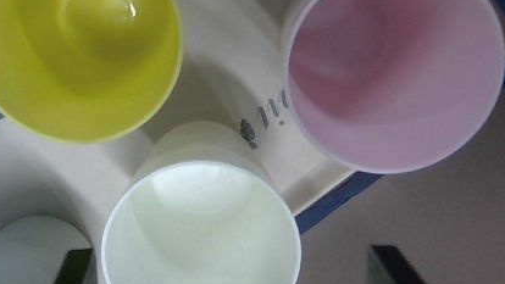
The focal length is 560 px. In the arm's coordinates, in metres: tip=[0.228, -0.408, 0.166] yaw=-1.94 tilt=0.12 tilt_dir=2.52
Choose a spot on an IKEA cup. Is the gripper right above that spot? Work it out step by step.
IKEA cup: pixel (200, 241)
Going straight down, the gripper lands at: (221, 157)
Offset right in the picture ≈ -0.009 m
Offset up in the picture ≈ -0.059 m
Picture right, in the arm's axes = (cos(yaw), sin(yaw)) = (cos(-1.94), sin(-1.94)) = (-0.361, -0.933)
Picture up, in the arm's axes = (-sin(yaw), cos(yaw)) = (0.933, -0.361)
Move = offset right × picture right + offset up × picture up = -0.009 × (-0.361, -0.933) + (-0.059) × (0.933, -0.361) = (-0.052, 0.030) m
Goal = tip + move = (0.228, -0.408) + (-0.052, 0.030) = (0.176, -0.378) m
Length of the move = √((-0.052)² + 0.030²) = 0.060 m
Lined up (within 0.02 m)? 0.060 ≥ 0.02, so no
